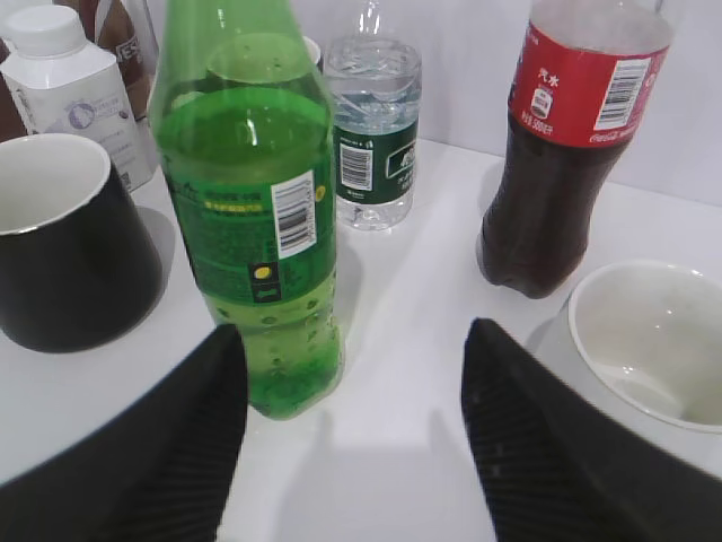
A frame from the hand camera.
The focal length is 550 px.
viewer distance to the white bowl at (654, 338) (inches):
10.0
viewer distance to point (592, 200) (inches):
11.3
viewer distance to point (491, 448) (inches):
4.0
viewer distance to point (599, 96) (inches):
9.2
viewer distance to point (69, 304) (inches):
10.9
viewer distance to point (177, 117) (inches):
6.5
